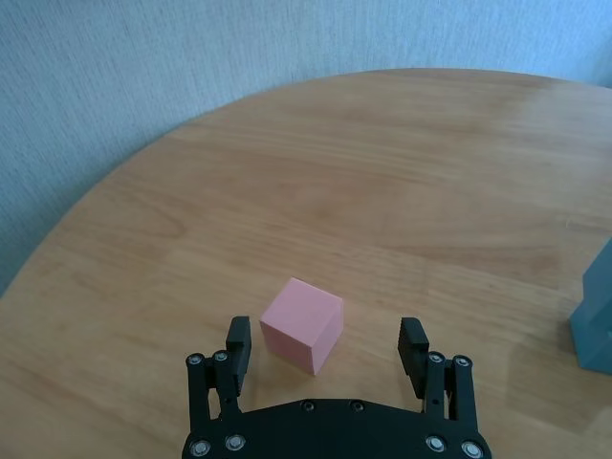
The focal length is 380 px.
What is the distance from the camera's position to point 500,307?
0.687 ft

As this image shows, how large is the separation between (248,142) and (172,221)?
11.4cm

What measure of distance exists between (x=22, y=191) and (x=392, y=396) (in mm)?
348

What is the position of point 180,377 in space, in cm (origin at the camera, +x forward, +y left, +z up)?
(19.3, 6.3, -7.4)

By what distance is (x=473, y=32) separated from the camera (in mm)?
634

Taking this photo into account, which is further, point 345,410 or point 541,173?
point 541,173

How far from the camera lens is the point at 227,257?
25.1 centimetres

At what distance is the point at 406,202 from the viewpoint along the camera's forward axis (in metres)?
0.28

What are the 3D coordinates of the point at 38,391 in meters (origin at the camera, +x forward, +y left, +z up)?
(0.193, 0.137, -0.082)

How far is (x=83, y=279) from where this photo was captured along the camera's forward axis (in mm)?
246

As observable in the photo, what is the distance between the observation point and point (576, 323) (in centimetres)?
19.2

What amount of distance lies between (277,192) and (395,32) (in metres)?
0.36

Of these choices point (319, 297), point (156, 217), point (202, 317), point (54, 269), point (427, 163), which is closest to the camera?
point (319, 297)

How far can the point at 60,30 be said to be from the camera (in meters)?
0.29

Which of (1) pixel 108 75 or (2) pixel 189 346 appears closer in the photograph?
(2) pixel 189 346

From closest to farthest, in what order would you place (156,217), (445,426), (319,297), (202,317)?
(445,426), (319,297), (202,317), (156,217)

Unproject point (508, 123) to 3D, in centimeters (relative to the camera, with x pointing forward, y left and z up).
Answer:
(34.3, -19.1, 10.1)

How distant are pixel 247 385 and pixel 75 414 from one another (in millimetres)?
85

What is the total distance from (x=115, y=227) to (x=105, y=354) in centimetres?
10.9

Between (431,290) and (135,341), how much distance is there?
173mm

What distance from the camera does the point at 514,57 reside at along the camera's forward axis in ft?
2.53

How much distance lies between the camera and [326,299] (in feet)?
0.61
